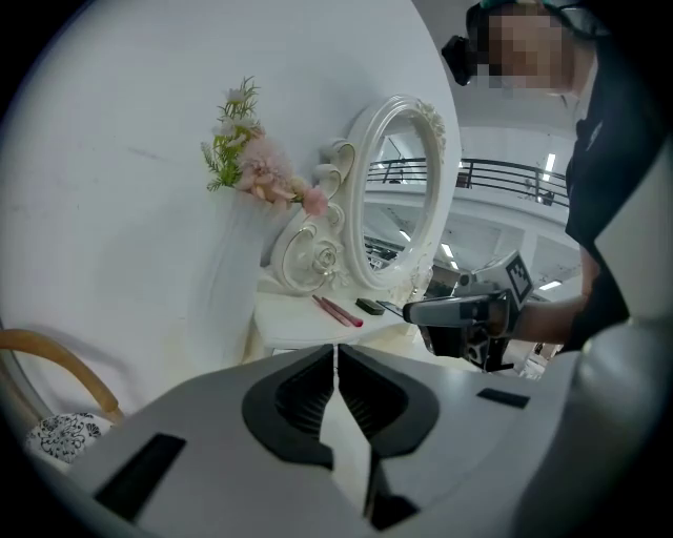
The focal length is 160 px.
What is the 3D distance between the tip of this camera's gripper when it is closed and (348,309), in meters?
0.268

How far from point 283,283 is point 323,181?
0.686 ft

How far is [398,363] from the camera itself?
7.1 centimetres

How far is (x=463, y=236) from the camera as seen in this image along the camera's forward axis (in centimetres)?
319.5

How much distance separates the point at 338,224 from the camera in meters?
0.321

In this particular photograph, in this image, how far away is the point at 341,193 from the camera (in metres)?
0.303

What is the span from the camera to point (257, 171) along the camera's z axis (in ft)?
0.421

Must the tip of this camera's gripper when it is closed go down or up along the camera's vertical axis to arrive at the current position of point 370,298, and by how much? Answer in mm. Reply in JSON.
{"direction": "down", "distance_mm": 46}

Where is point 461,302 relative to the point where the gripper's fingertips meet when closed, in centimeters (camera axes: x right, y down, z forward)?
(13.7, -1.5, 4.3)

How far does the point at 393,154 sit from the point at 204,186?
477.9 centimetres

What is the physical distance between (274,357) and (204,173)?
190 millimetres

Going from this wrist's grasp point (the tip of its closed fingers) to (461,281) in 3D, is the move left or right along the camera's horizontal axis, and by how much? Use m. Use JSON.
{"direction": "right", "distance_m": 0.188}

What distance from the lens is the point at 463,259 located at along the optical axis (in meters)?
3.950

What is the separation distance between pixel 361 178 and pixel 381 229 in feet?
13.067

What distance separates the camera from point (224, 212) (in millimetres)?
138

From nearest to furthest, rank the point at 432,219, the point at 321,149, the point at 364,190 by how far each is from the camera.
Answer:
the point at 321,149, the point at 364,190, the point at 432,219

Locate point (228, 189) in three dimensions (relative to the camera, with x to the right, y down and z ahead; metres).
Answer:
(-0.107, -0.080, 0.134)

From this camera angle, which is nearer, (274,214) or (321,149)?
(274,214)

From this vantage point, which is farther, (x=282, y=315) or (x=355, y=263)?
(x=355, y=263)

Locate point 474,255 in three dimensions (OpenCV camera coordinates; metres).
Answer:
(3.829, -0.356, 3.513)

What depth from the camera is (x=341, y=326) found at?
27.2cm

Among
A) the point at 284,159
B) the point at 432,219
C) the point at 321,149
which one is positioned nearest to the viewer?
the point at 284,159

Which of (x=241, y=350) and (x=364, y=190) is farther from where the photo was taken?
(x=364, y=190)

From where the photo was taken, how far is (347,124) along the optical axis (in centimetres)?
28.4

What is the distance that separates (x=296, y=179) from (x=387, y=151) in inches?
189.68

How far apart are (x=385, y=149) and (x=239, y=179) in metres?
4.970

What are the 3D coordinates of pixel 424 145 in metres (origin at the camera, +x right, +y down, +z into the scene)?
(0.364, -0.503, 0.499)
